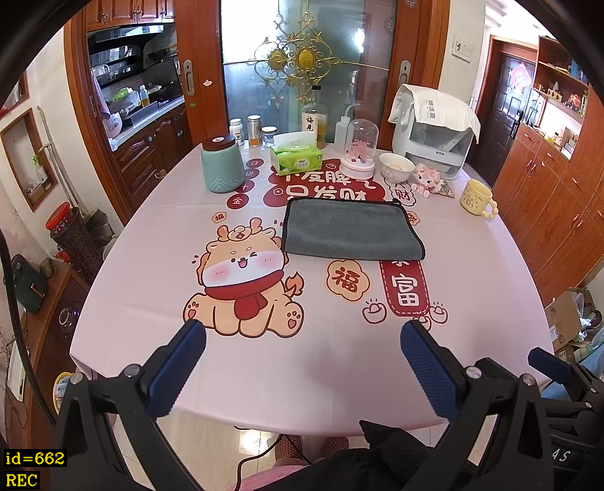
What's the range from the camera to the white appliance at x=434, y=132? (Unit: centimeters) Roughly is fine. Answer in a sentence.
From the viewpoint of this photo, the white appliance at x=434, y=132 is 58 centimeters away.
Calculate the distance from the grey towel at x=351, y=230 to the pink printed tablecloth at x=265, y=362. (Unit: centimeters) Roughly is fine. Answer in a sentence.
Going straight from the grey towel at x=351, y=230 to the pink printed tablecloth at x=265, y=362 covers 31 centimeters.
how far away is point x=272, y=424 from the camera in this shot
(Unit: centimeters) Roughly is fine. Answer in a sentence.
The camera sees point x=272, y=424 at a depth of 26 centimeters.
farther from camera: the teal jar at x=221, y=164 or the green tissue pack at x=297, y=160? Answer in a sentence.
Between the teal jar at x=221, y=164 and the green tissue pack at x=297, y=160, the object deeper in the scene is the green tissue pack.
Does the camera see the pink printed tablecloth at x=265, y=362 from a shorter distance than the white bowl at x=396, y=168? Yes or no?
Yes.
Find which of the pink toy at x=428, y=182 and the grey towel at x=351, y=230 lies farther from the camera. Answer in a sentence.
Comparing the pink toy at x=428, y=182 with the grey towel at x=351, y=230, the object at greater depth is the pink toy.
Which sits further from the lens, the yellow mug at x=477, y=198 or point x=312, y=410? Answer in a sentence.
Of the pair point x=312, y=410 and the yellow mug at x=477, y=198, the one farther out is the yellow mug at x=477, y=198.
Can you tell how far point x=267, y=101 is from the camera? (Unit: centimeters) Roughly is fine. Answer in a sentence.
Measured from the camera, point x=267, y=101 is 73 centimeters away.
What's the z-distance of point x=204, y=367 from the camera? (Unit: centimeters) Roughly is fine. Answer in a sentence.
Looking through the camera, point x=204, y=367 is about 31 centimeters away.
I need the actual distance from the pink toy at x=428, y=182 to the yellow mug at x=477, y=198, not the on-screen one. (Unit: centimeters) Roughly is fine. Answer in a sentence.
The Euclidean distance from the pink toy at x=428, y=182 to the yellow mug at x=477, y=198 measures 17 centimeters.
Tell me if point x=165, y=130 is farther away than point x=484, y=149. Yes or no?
No.
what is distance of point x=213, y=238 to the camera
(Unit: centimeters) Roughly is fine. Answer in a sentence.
Point x=213, y=238 appears at a camera distance of 48 centimeters.
